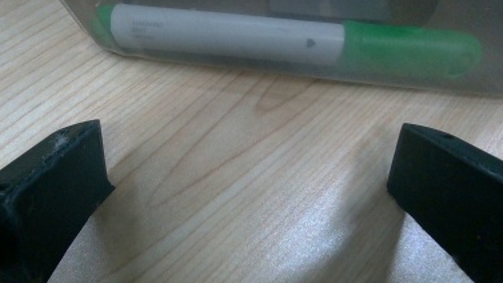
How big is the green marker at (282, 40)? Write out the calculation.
Real span ~ 13.5 cm
Edge pixels: (94, 23), (480, 58)
Apparent span = sqrt((480 - 94)**2 + (58 - 23)**2) = 388 px
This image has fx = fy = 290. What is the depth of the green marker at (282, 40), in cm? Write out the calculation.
Depth = focal length * real span / apparent span = 290 * 13.5 / 388 = 10.1 cm
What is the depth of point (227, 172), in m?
0.100
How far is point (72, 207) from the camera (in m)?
0.070
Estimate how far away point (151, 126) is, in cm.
10.7
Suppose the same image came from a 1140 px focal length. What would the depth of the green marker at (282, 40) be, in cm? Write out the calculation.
Depth = focal length * real span / apparent span = 1140 * 13.5 / 388 = 39.7 cm
